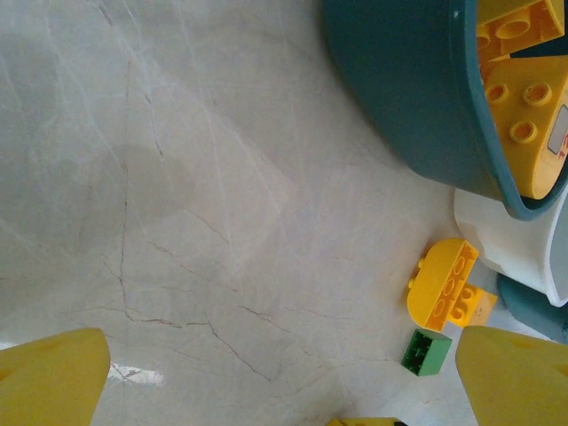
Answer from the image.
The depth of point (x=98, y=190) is 0.107 metres.
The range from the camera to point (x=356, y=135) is 0.170 metres.
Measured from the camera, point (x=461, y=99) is 0.100 metres away.
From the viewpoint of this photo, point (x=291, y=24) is 0.131 metres away.
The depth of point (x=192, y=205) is 0.127 metres.
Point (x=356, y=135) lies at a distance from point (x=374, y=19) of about 0.065 metres.
